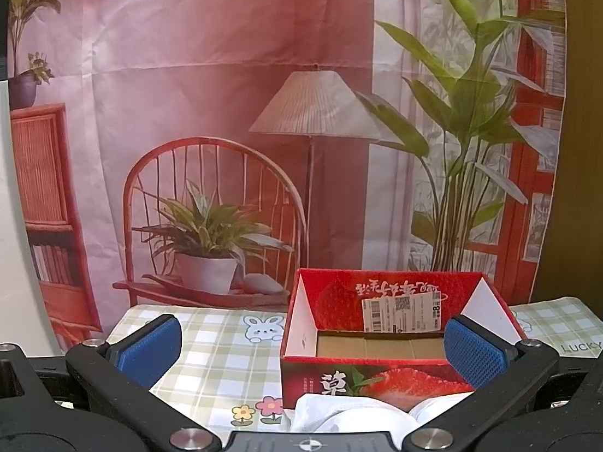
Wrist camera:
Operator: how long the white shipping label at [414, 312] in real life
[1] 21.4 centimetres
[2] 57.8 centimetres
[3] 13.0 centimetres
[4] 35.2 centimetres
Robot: 3
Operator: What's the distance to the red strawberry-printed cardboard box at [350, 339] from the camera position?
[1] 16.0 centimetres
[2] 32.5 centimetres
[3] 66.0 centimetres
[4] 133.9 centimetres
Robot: 3
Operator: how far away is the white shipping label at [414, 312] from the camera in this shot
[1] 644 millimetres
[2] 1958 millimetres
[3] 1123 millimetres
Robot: 1
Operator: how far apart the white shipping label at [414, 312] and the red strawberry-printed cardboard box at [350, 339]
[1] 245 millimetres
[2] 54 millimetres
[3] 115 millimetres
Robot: 3
